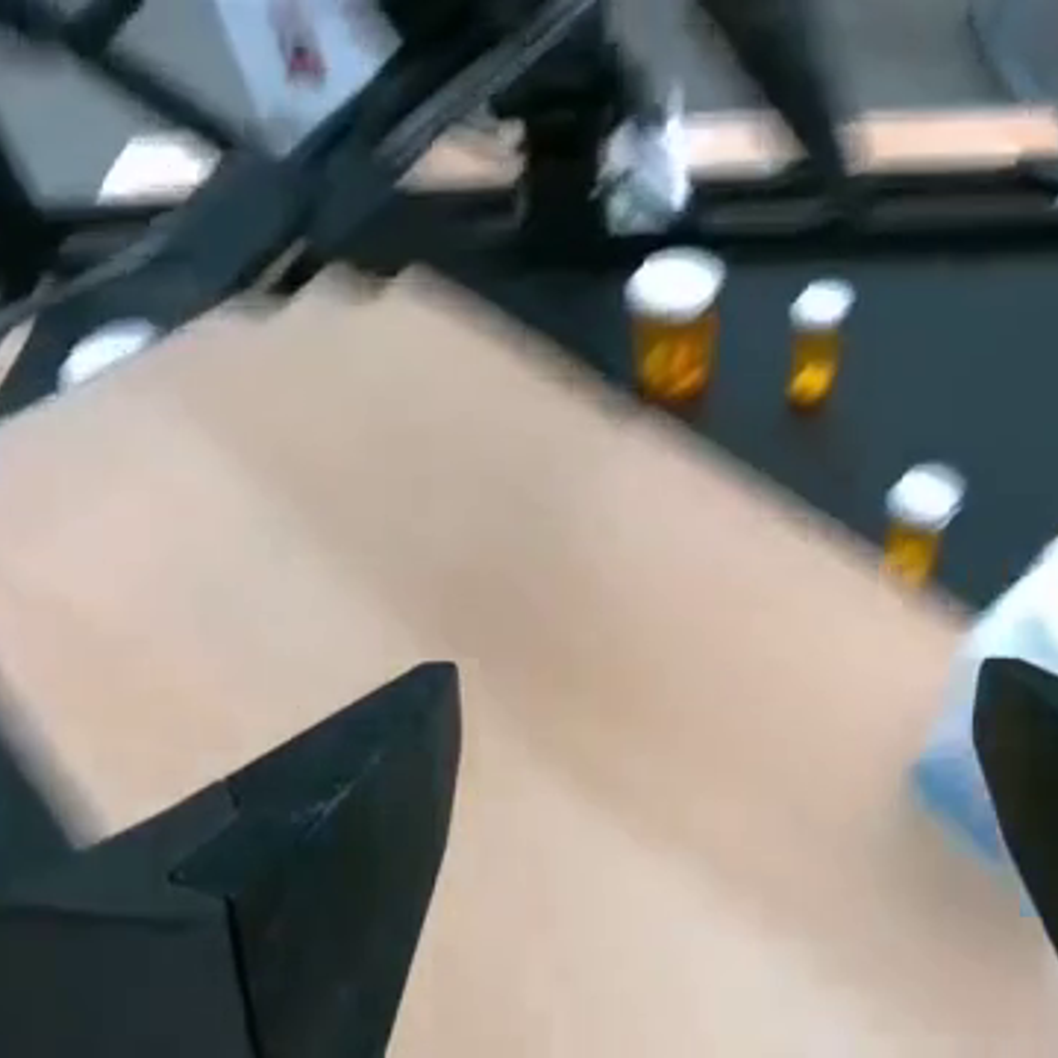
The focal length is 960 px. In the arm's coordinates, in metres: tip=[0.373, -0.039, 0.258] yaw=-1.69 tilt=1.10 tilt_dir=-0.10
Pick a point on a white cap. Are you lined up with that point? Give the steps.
White cap: pixel (674, 283)
Spot straight below the gripper: (698, 1014)
Offset right in the picture ≈ 0.007 m, after correcting for the viewing angle (in raw pixels, the point is left of the landing spot)
Offset up in the picture ≈ 0.376 m
Picture right, in the arm's axes = (cos(yaw), sin(yaw)) = (cos(-1.69), sin(-1.69)) = (-0.119, -0.993)
Picture up, in the arm's axes = (-sin(yaw), cos(yaw)) = (0.993, -0.119)
Move = offset right × picture right + offset up × picture up = 0.007 × (-0.119, -0.993) + 0.376 × (0.993, -0.119) = (0.373, -0.052) m
Goal = tip + move = (0.373, -0.039) + (0.373, -0.052) = (0.746, -0.091) m
Distance to move = √(0.373² + (-0.052)²) = 0.377 m
Lined up (within 0.02 m)? 0.377 ≥ 0.02, so no
